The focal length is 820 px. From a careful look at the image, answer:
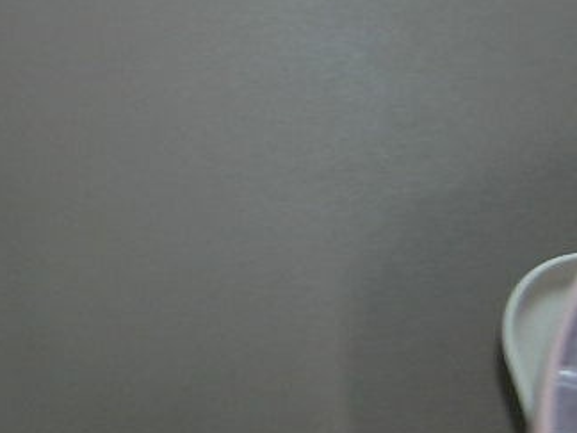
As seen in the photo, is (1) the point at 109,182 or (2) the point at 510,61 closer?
(1) the point at 109,182

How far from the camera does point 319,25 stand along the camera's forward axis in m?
0.389

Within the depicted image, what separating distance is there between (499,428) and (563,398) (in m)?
0.078

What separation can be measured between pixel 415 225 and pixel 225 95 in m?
0.103

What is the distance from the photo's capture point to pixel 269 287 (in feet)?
1.121

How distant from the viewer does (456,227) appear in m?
0.353

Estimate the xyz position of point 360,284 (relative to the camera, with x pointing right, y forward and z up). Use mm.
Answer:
(29, 343, -28)

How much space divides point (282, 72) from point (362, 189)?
0.068m

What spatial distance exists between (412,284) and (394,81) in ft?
0.313

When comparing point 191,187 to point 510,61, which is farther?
point 510,61

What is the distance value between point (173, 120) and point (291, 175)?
0.196ft

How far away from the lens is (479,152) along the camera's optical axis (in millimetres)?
366

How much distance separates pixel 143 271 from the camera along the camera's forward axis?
1.125ft

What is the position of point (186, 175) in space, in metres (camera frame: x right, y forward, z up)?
(-0.045, 0.360, 0.018)

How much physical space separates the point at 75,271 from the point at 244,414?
0.092 metres

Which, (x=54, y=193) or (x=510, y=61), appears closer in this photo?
(x=54, y=193)

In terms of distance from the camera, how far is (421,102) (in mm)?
375

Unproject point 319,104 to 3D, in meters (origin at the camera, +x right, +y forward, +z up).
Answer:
(0.014, 0.374, 0.051)

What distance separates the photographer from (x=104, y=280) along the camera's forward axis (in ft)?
1.119

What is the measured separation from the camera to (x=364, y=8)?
393 millimetres

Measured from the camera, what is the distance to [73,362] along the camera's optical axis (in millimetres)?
328
